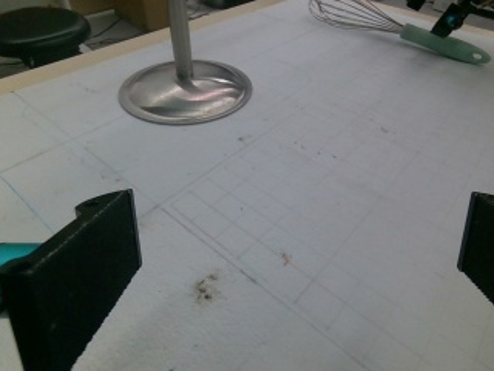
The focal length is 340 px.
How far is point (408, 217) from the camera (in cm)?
25.9
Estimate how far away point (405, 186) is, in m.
0.284
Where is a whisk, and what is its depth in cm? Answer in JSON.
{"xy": [352, 17], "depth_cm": 59.2}
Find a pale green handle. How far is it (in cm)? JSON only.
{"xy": [459, 50], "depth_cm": 47.3}
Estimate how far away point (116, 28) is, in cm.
217.0
